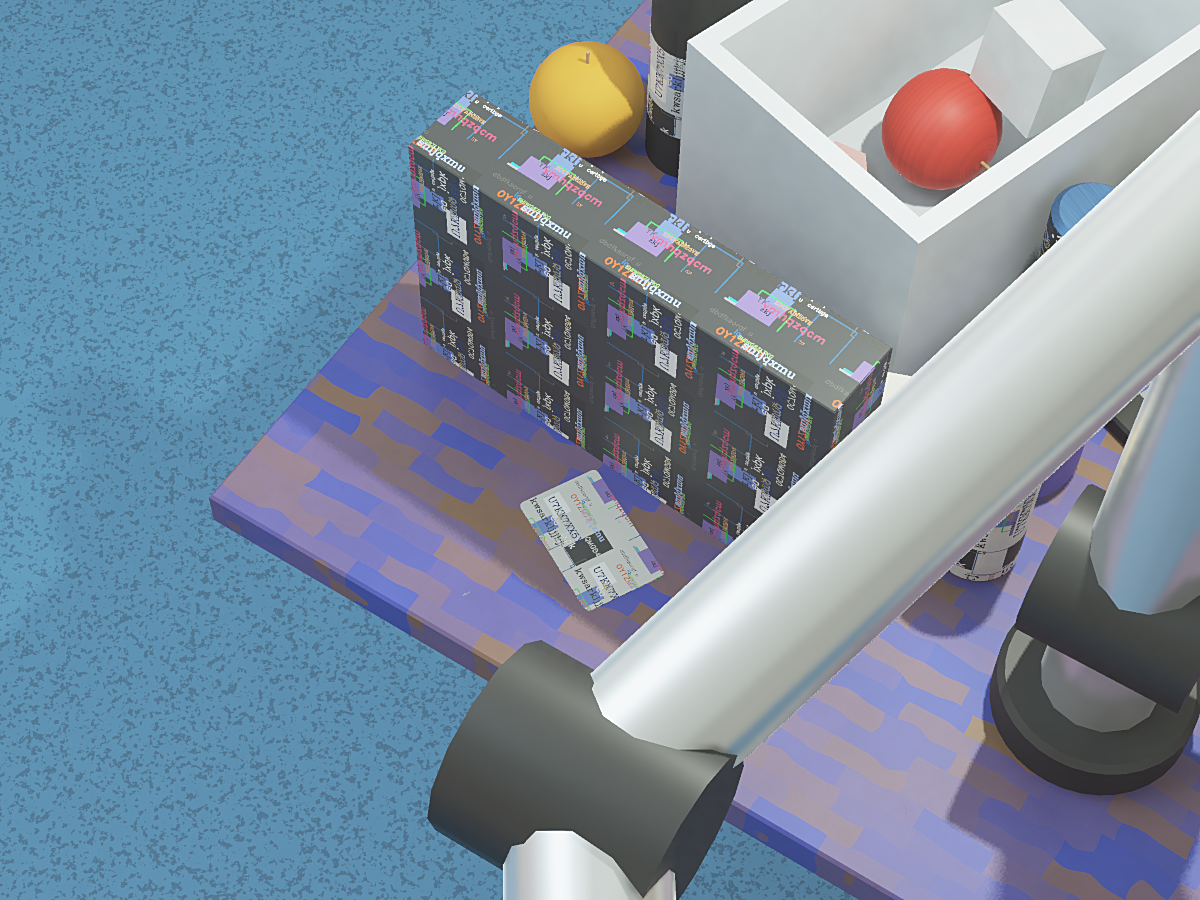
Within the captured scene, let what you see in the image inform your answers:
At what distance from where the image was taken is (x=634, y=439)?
54.89 inches

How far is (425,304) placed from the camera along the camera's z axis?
4.756 feet

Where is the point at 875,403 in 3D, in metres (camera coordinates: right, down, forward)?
(0.152, -0.026, 1.289)

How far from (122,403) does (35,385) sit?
100 millimetres

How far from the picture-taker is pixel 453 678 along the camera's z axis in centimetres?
236.1

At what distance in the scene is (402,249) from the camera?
266.2 cm

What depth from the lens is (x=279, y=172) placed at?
2721 millimetres

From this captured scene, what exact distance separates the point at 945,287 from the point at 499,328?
26.9cm

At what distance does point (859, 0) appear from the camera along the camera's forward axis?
148.7 centimetres

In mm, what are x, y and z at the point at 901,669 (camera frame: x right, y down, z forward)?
(177, 129, 1366)

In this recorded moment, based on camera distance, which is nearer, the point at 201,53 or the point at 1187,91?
the point at 1187,91

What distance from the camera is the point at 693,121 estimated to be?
145.6 cm

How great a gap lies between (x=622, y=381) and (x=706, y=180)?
19.3cm

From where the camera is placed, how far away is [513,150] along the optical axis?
1.327 m

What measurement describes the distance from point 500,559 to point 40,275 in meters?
1.382

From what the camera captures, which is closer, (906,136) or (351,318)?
(906,136)

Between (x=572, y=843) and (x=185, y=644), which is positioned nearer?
(x=572, y=843)
